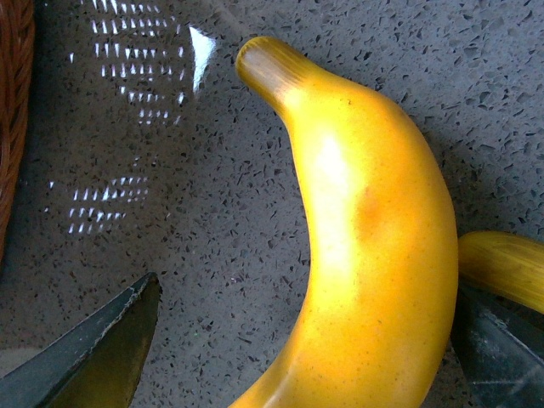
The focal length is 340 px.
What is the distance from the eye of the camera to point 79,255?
0.512 ft

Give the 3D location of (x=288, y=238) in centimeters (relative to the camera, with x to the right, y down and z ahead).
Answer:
(0.6, 1.1, 12.5)

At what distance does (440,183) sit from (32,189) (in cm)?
17.5

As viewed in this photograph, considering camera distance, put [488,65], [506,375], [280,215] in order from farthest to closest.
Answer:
[280,215] > [488,65] > [506,375]

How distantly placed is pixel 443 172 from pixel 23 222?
187 mm

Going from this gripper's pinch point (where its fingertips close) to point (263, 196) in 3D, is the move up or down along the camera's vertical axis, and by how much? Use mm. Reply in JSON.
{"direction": "up", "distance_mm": 27}

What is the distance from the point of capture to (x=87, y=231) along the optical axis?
0.504ft

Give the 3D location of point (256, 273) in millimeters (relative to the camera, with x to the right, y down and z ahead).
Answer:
(-6, 25, 130)

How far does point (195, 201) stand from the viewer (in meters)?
0.135

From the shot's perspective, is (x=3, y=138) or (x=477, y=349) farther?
(x=3, y=138)

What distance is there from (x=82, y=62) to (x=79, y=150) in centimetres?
3.8

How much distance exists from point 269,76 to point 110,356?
0.276ft

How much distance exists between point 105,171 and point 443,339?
0.140m

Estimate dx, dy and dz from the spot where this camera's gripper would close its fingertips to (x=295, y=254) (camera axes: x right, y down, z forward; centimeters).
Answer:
(0.1, -0.5, 2.4)

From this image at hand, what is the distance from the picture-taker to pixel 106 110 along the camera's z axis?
5.66 inches

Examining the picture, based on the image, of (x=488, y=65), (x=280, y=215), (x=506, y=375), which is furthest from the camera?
(x=280, y=215)

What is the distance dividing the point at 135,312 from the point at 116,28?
0.118 meters

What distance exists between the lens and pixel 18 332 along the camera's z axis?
0.174 metres

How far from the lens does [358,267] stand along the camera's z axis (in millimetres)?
79

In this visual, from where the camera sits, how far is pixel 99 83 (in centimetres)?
14.3

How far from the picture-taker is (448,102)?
0.335 feet

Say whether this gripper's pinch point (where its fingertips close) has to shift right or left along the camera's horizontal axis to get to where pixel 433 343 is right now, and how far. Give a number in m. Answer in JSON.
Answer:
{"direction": "right", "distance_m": 0.030}

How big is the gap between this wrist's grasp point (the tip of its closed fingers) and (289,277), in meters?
0.026

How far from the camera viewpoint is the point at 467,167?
4.04 inches

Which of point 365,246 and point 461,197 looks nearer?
point 365,246

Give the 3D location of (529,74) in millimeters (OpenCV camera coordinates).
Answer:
(73, -38, 95)

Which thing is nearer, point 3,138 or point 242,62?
point 242,62
